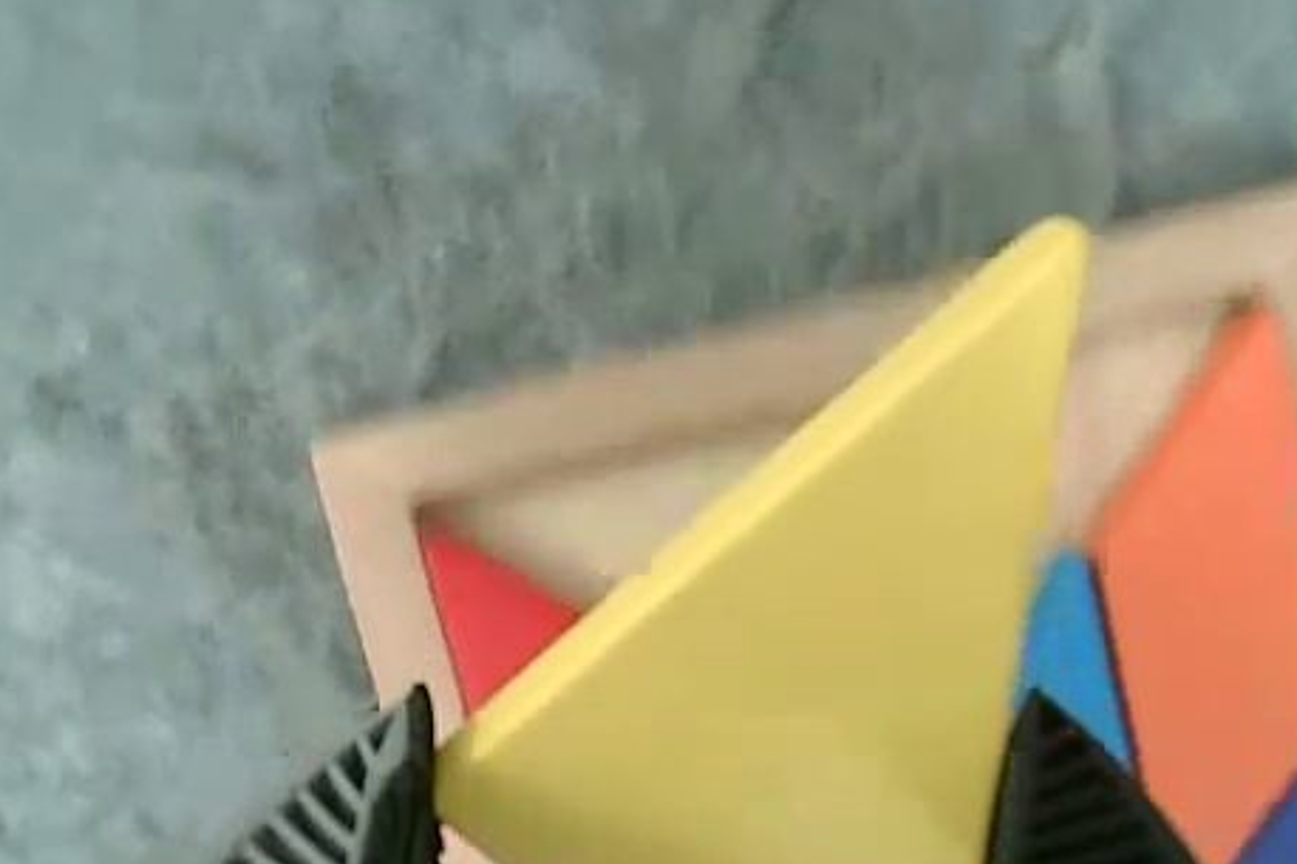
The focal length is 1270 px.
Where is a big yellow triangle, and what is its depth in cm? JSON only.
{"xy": [805, 718], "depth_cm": 10.5}
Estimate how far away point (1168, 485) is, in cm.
15.0
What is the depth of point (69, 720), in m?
0.16
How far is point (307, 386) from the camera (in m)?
0.16
